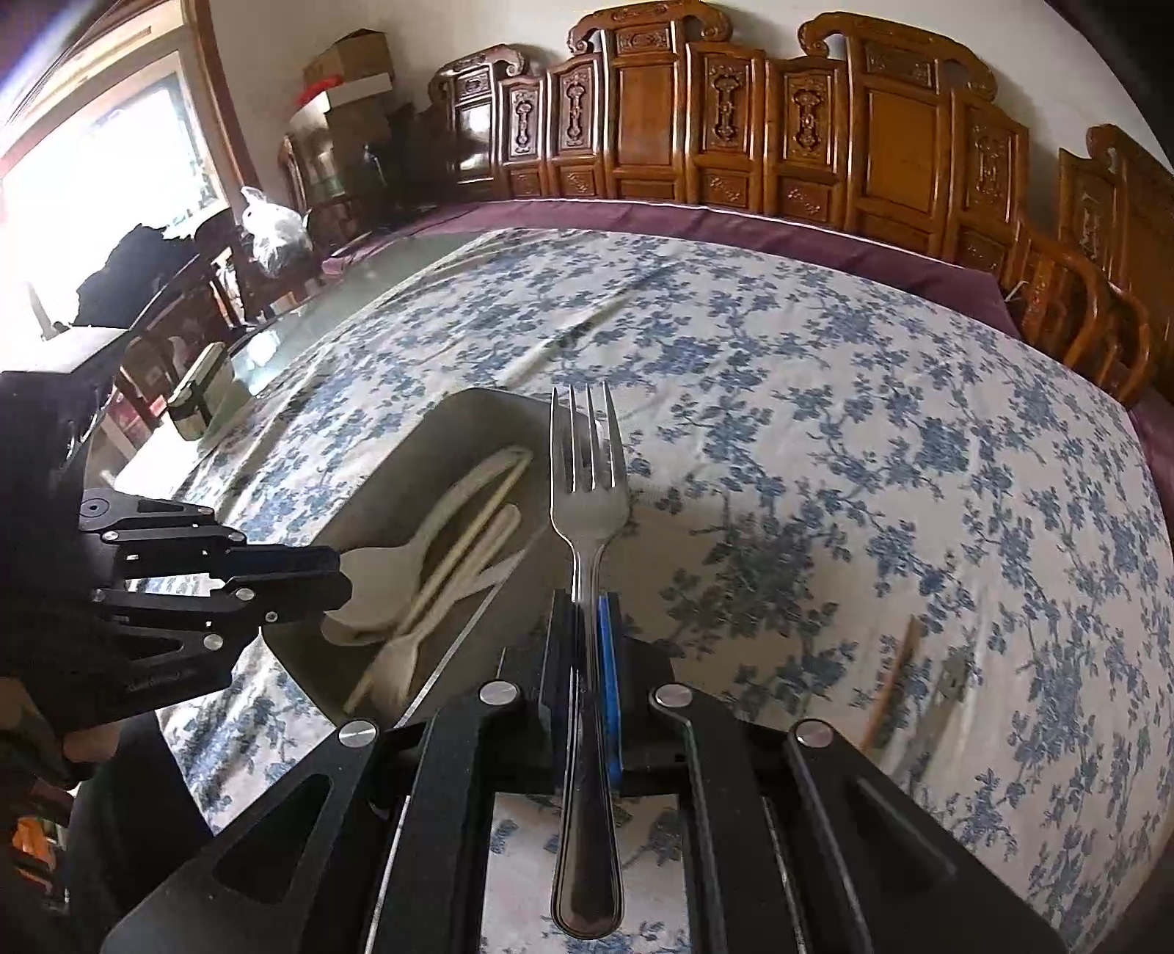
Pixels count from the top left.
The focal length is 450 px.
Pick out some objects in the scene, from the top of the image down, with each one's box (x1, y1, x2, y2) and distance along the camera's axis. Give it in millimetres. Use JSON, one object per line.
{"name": "white plastic bag", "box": [241, 186, 313, 277], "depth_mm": 1299}
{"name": "gray rectangular tray", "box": [263, 388, 570, 724], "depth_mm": 300}
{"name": "wooden chopstick", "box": [395, 453, 533, 636], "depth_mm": 248}
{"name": "white plastic spoon", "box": [343, 504, 521, 713], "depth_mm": 211}
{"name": "wooden chopstick", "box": [858, 616, 927, 754], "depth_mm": 191}
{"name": "silver table knife", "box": [891, 654, 969, 781], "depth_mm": 164}

